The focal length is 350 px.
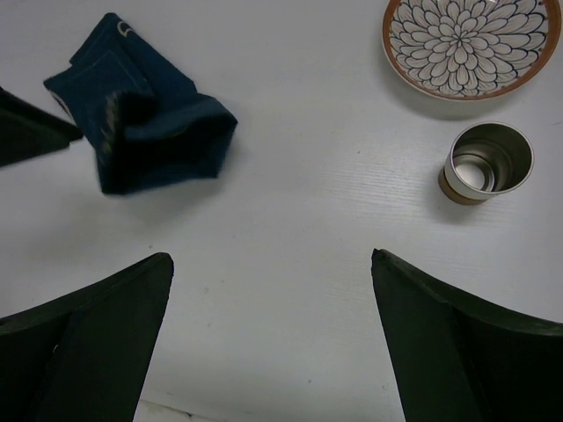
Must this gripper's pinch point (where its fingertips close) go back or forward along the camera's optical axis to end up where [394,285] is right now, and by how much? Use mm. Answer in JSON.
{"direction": "back", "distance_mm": 31}

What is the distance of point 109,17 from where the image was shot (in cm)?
59.6

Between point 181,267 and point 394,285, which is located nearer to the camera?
point 394,285

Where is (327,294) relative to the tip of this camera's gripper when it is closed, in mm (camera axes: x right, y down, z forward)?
(61, 83, 290)

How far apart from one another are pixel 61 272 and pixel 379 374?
19.04 inches

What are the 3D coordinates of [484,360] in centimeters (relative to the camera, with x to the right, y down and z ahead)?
(3.9, 2.8, 6.6)

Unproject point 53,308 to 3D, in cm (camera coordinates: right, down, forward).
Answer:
(-5.8, 2.4, 8.7)

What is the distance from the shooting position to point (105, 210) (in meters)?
0.532

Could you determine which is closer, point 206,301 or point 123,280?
point 123,280

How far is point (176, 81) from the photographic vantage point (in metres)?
0.540

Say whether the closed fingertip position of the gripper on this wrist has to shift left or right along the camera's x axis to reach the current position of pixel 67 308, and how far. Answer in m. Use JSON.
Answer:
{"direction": "left", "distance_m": 0.049}

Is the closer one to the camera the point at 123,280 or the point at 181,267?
the point at 123,280

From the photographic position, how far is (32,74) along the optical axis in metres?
0.617

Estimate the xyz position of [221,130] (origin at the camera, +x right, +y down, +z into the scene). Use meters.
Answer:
(-0.089, -0.119, 0.500)

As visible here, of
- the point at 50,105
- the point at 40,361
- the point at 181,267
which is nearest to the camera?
the point at 40,361

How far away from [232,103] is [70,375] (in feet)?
1.583

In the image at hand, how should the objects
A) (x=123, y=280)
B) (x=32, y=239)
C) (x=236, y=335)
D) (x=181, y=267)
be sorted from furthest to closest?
(x=32, y=239), (x=181, y=267), (x=236, y=335), (x=123, y=280)

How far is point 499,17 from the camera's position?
44.4 centimetres

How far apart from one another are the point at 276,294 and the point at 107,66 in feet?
1.550

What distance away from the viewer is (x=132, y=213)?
52.0 cm

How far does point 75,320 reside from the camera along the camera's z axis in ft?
0.264

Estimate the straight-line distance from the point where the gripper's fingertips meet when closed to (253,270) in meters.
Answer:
0.323

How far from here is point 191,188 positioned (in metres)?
0.506

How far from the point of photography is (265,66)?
51.6 cm

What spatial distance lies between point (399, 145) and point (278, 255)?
0.215 meters

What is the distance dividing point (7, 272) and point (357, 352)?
555mm

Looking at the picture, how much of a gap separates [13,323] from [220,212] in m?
0.416
